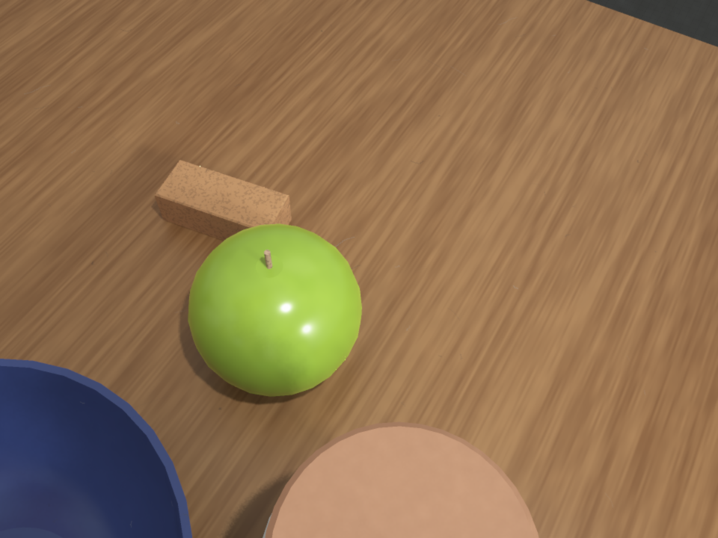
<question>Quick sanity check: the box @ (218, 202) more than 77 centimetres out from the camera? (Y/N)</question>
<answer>N</answer>
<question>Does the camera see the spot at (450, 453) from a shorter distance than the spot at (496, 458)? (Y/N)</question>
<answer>Y</answer>
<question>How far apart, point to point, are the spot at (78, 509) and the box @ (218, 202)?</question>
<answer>approx 15.9 centimetres</answer>
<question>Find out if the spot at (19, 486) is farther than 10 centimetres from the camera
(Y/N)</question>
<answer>Y</answer>
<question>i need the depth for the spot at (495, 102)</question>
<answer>Depth: 42.8 centimetres.</answer>
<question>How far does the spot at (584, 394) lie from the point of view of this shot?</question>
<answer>It's about 32.1 centimetres away.</answer>
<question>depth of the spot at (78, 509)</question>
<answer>The camera is 27.9 centimetres from the spot at (78, 509).</answer>
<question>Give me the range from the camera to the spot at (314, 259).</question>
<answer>27.8 centimetres from the camera.</answer>
